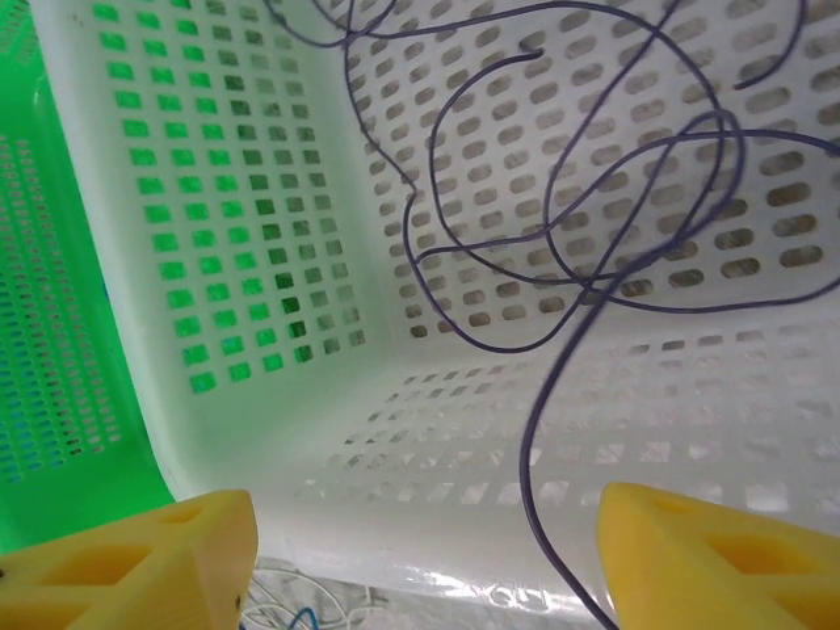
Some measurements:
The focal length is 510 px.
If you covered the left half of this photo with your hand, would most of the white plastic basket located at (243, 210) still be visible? No.
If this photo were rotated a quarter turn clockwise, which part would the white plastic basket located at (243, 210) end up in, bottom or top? Top.
